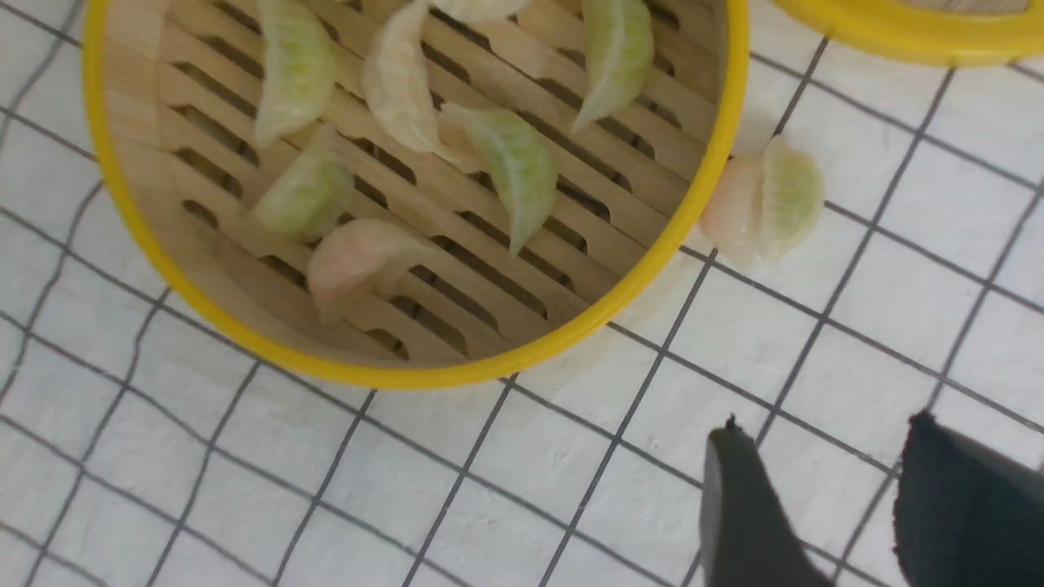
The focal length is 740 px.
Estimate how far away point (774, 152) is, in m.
0.277
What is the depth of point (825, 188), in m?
0.288
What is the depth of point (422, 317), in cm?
28.2
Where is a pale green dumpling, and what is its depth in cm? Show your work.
Position in the image: (614, 39)
Endpoints: (587, 64), (650, 69)
Span in pixels = √((650 − 587)² + (69 − 64)²) = 63 px
Actual span ≈ 2.2 cm
Distance = focal length × actual span ÷ span in pixels = 740 × 2.2 ÷ 63 = 25.8 cm
